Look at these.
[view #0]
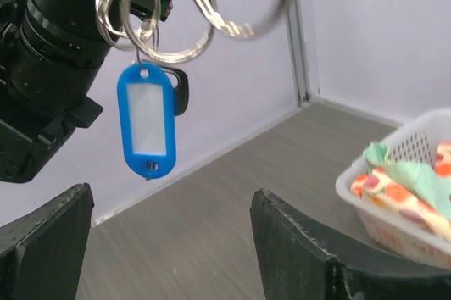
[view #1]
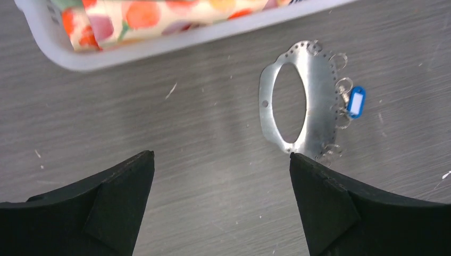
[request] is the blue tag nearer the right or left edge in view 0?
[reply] Left
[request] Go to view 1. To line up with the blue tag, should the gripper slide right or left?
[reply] Right
